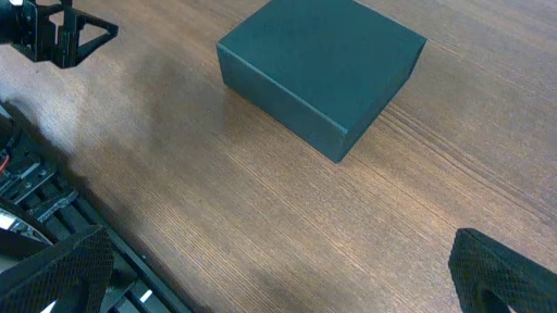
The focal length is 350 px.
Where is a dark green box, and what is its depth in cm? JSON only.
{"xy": [319, 58], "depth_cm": 43.4}
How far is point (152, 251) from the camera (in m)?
0.40
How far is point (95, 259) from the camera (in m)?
0.09
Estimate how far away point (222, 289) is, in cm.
37.5
